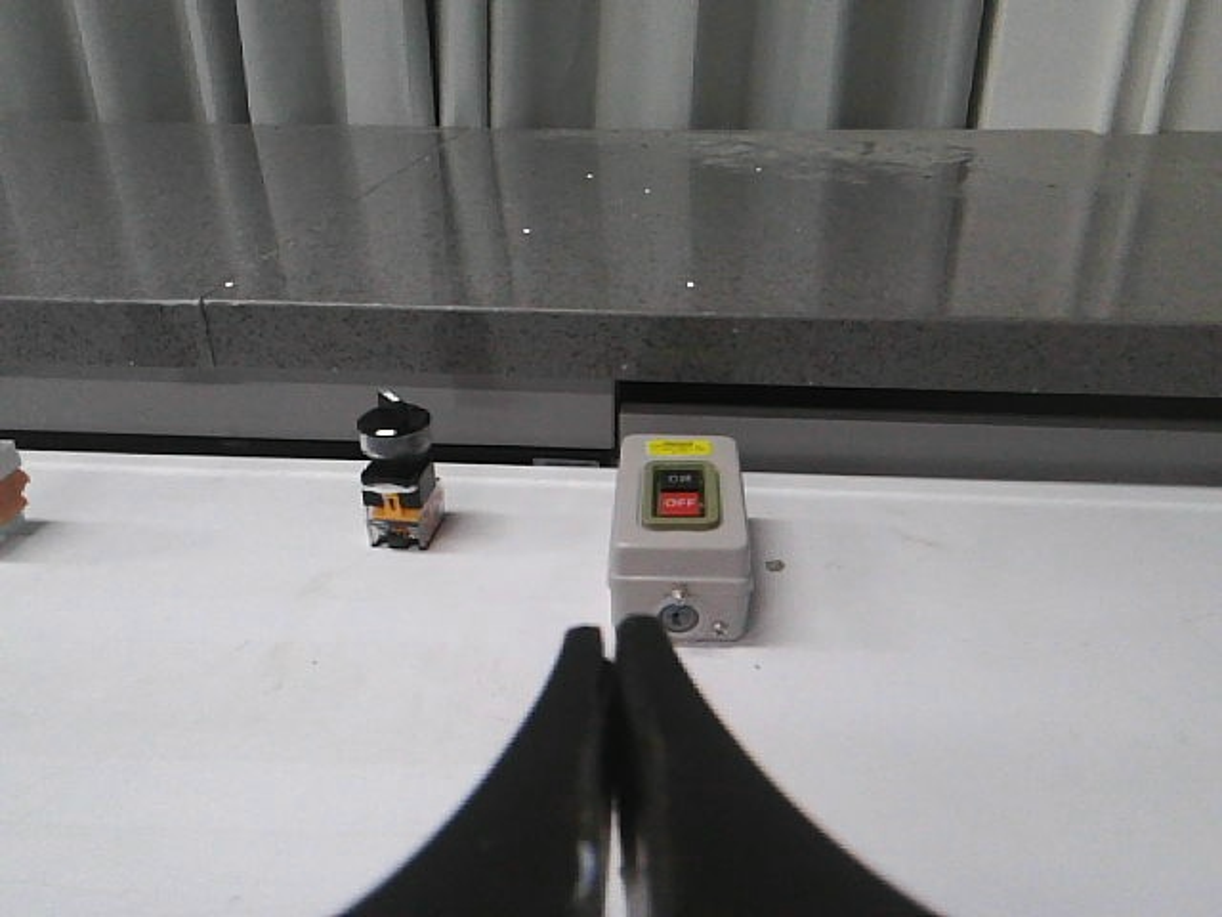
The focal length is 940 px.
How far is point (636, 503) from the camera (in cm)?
40.7
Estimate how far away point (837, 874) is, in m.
0.064
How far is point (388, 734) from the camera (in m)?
0.355
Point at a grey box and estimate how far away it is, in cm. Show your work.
Location: (684, 537)
Endpoints: (611, 538), (751, 538)
Apparent size = 751 - 611 = 140 px
True size ≈ 5.6 cm
Distance = focal length * true size / apparent size = 940 * 5.6 / 140 = 37.6 cm
